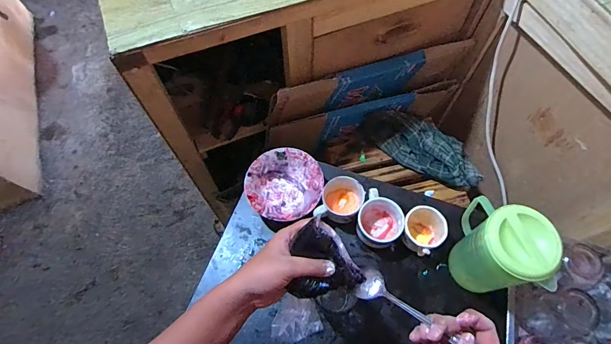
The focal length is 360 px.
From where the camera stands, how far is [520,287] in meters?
0.660

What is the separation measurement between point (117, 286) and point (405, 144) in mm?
1275

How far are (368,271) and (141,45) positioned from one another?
1.560ft

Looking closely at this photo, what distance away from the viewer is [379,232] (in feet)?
2.412

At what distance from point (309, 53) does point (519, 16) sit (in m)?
0.454

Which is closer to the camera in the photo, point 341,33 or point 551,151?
point 341,33

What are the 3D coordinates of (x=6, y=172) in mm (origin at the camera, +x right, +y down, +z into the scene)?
(-1203, 0, 1505)

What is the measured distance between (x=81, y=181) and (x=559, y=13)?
1863mm

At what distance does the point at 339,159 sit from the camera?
0.965 m

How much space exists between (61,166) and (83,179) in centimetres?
14.5

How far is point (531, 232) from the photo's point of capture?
530 millimetres

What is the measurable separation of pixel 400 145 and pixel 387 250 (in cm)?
31.6

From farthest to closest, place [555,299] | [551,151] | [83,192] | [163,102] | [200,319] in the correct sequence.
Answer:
[83,192] → [551,151] → [163,102] → [555,299] → [200,319]

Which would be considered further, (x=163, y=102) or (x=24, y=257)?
(x=24, y=257)

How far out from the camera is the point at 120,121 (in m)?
1.818

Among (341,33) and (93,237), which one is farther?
(93,237)

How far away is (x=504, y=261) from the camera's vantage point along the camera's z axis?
20.68 inches

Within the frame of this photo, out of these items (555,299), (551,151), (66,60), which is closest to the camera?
(555,299)

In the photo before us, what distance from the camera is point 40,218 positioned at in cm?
162.8

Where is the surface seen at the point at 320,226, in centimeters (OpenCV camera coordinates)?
(1.8, 6.1, 41.6)

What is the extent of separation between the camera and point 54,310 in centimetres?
149.8

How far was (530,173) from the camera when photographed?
0.912 meters

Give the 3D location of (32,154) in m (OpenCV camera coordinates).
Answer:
(-1.191, -0.081, 1.623)
